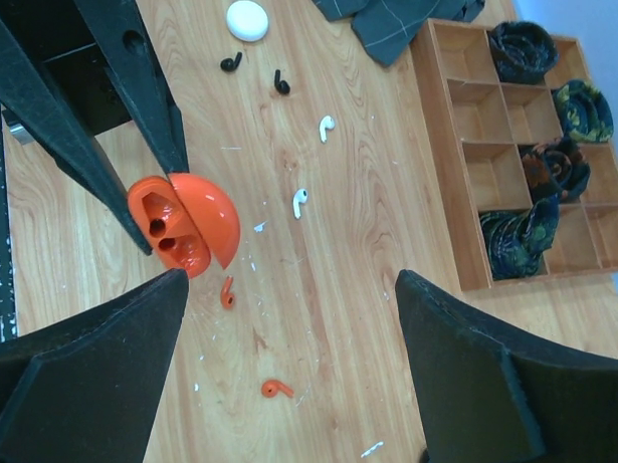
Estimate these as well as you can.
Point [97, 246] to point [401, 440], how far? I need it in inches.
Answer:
About 14.2 inches, straight-line.
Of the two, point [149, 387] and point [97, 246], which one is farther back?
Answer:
The farther one is point [97, 246].
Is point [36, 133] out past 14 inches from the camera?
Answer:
No
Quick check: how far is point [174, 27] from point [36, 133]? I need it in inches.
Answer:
Best guess: 14.1 inches.
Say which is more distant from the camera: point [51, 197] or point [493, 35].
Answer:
Point [493, 35] is further.
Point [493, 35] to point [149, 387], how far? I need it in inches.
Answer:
The distance is about 22.8 inches.
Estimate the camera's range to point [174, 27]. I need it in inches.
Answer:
About 17.5 inches.
